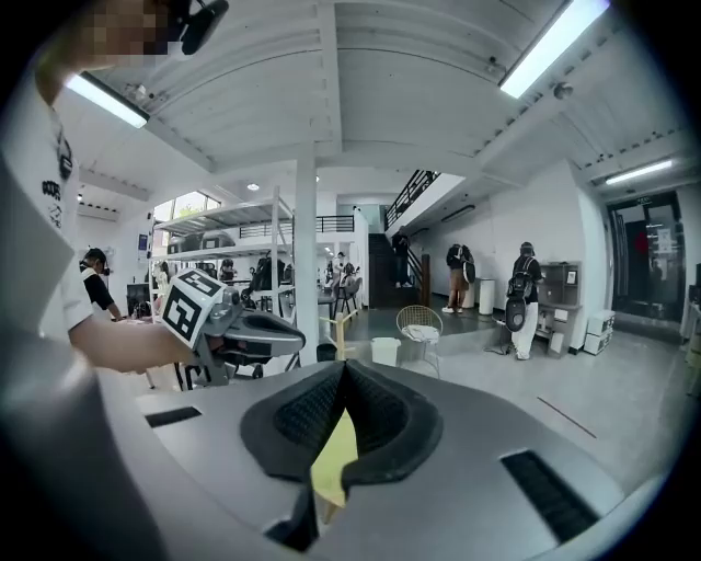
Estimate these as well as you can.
Q: Judge whether the spot at (490, 384) lies more than 0.53 m away from the camera. (Y/N)
A: Y.
Q: How much distance lies between the spot at (490, 384) and the spot at (490, 261), point to point (meters)? Digits only.
A: 2.67
Q: What depth does the camera see the spot at (227, 346) at (meters)? Digits only.
A: 0.16
Q: Is the spot at (239, 311) nearer to the point the photo was taken from than the spot at (323, 127)? (Y/N)
A: Y.
Q: what depth is the spot at (211, 184) at
Use meters. Digits only.
A: 2.01
